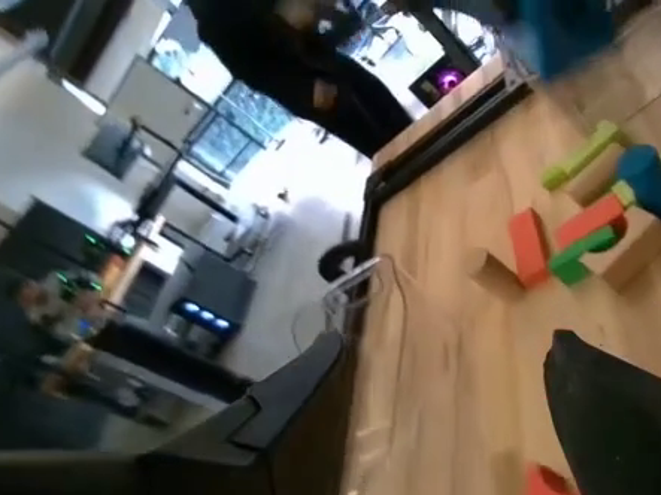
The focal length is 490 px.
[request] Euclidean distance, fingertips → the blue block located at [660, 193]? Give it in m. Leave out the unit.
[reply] 0.331
